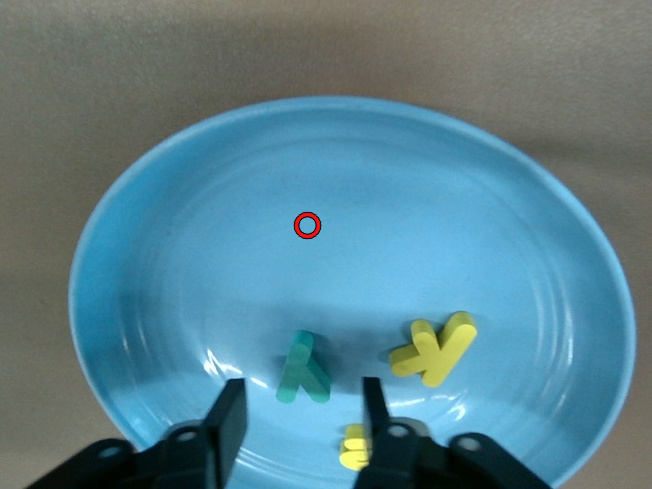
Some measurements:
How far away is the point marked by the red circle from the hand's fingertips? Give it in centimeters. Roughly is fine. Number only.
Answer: 7
